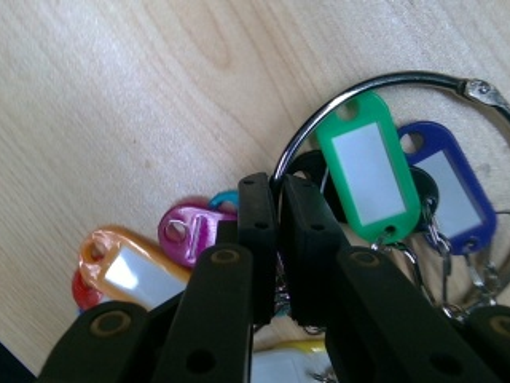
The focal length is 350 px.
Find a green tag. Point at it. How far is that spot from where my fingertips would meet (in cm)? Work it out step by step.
Where the fingertips would meet: pixel (273, 211), depth ≈ 11.2 cm
Green tag: pixel (357, 139), depth ≈ 10.6 cm
Ahead = object depth − fingertip depth = 10.6 − 11.2 = -0.6 cm
Right of the fingertips ≈ 2.5 cm
Down from the fingertips ≈ -2.2 cm
Straight-line distance = √(ahead² + right² + down²) = √((-0.6)² + 2.5² + (-2.2)²) = 3.4 cm
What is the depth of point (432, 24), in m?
0.10
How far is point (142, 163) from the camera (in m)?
0.12
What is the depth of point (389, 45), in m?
0.10
